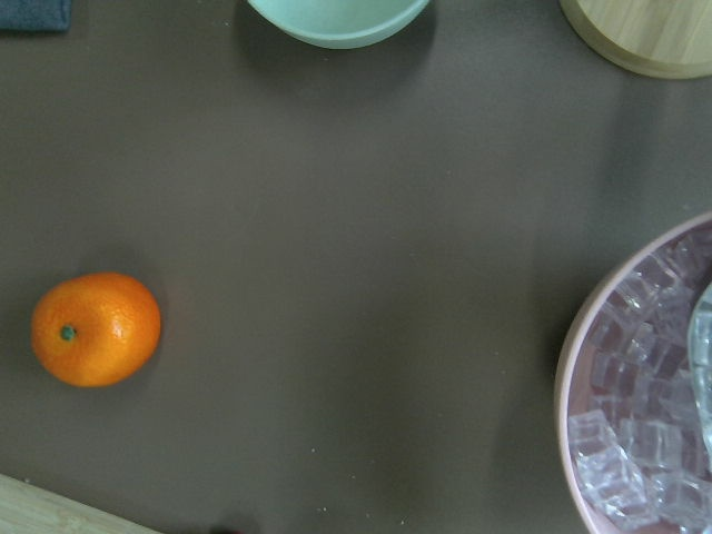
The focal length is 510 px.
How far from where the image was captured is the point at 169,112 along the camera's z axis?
0.362m

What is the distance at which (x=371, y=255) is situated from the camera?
1.127ft

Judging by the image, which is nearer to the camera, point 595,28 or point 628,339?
point 628,339

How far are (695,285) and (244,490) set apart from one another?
0.987 ft

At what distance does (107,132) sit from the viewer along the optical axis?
0.368 meters

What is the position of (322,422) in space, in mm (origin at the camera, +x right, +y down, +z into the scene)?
(-24, 106, 347)

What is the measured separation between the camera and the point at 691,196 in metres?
0.318

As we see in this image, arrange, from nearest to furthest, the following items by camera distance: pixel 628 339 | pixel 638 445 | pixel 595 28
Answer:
1. pixel 638 445
2. pixel 628 339
3. pixel 595 28

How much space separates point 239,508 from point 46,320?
0.178 metres

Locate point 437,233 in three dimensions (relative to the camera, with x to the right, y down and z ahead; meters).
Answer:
(0.053, -0.021, 0.338)

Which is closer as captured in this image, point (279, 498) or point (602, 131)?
point (602, 131)

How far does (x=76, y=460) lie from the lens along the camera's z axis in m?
0.368

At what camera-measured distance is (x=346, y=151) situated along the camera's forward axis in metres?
0.345

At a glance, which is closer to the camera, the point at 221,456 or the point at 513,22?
the point at 513,22

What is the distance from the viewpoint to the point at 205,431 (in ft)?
1.170

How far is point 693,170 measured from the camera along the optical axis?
31.8 cm

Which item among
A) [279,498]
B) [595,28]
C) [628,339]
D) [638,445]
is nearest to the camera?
[638,445]

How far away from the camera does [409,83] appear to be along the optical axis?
0.340 metres

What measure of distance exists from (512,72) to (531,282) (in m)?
0.135

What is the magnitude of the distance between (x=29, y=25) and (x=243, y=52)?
16.1cm

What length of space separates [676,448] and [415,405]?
147 millimetres

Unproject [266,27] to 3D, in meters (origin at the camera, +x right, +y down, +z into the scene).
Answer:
(-0.062, -0.163, 0.353)

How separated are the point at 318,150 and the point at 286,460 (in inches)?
8.31
